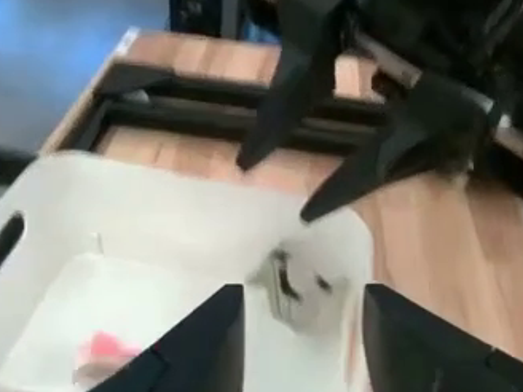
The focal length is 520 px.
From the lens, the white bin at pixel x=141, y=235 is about 32.6 centimeters away.
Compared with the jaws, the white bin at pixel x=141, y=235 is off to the left.
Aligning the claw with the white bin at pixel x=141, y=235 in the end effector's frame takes 8.6 centimeters to the left and 6.7 centimeters down.
